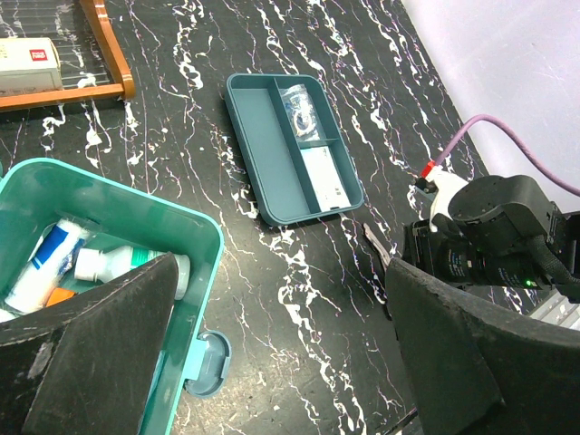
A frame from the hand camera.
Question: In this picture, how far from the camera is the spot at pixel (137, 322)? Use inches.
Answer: 4.4 in

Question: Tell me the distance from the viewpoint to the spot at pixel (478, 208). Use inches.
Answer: 12.3 in

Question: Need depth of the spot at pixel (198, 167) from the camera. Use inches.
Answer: 17.2 in

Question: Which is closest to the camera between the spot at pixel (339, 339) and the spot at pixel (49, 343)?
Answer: The spot at pixel (49, 343)

